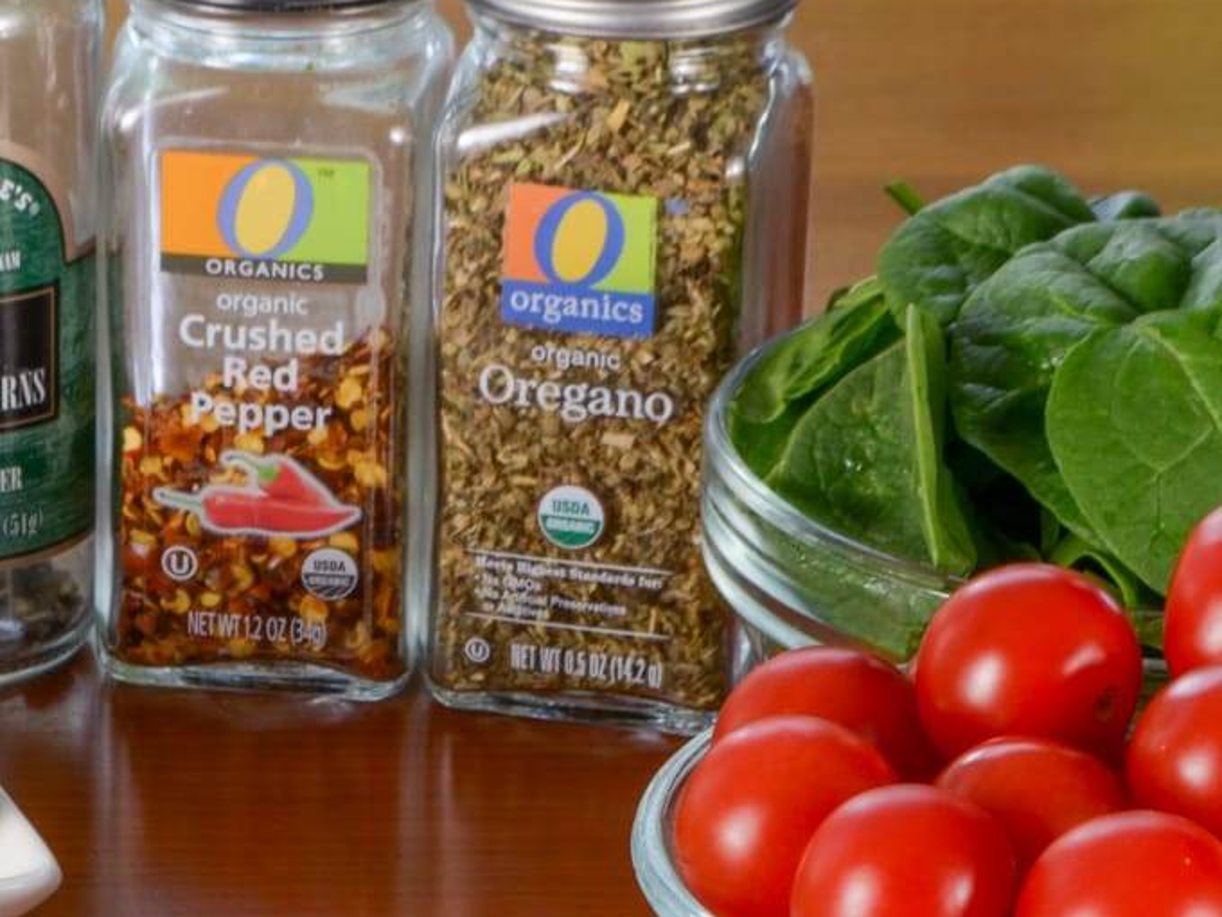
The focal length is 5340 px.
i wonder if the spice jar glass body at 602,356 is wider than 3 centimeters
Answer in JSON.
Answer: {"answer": true}
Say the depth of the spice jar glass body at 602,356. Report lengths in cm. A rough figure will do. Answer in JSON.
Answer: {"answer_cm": 72}
